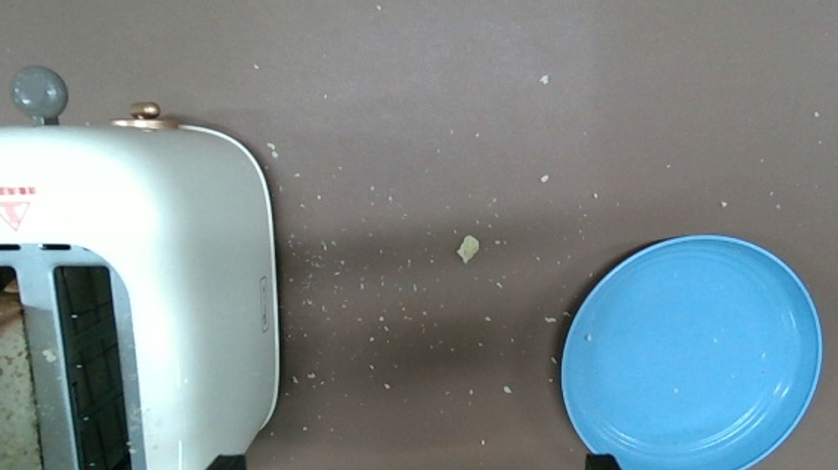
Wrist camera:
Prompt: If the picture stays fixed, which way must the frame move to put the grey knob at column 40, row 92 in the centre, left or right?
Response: Left

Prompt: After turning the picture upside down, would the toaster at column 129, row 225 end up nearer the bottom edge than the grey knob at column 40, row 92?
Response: No

